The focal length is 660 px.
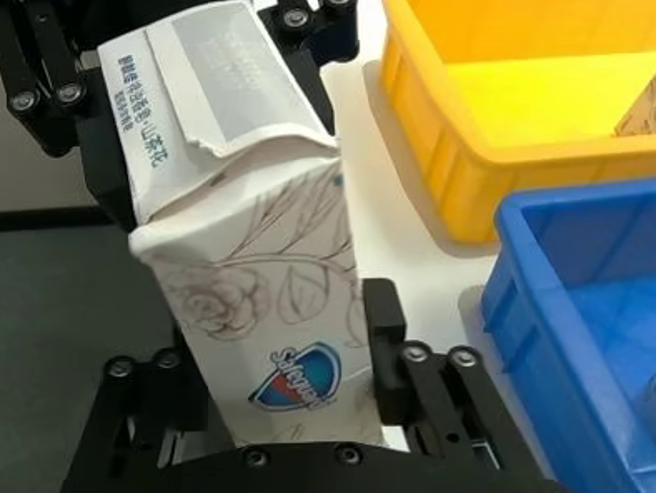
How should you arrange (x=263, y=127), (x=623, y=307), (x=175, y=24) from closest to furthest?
(x=263, y=127)
(x=175, y=24)
(x=623, y=307)

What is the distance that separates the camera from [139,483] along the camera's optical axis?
0.389 feet

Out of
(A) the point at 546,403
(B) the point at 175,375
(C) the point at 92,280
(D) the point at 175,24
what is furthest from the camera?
(C) the point at 92,280

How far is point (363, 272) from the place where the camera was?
361mm

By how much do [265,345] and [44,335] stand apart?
3.475 ft

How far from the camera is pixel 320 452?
127 mm

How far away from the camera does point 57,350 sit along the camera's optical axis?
1.063 metres

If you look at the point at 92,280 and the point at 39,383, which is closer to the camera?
the point at 39,383

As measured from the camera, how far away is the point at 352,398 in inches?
6.07

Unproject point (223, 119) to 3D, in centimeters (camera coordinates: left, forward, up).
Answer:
(1.6, 10.0, 2.0)

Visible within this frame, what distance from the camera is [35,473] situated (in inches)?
36.68

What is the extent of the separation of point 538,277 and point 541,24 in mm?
261

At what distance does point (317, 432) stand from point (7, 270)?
1.166 metres

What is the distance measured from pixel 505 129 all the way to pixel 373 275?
153 mm

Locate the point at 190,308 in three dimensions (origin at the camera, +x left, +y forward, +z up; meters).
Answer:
(0.027, 0.129, -0.012)

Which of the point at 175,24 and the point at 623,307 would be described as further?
the point at 623,307

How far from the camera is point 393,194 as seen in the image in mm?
400

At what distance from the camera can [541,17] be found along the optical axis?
46.4 centimetres

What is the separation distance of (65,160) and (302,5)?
1072 millimetres

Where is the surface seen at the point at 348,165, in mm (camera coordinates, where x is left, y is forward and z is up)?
(-12, 415, 51)

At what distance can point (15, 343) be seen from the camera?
1065 millimetres

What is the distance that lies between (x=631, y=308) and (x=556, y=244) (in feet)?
0.193

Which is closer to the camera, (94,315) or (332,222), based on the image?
(332,222)
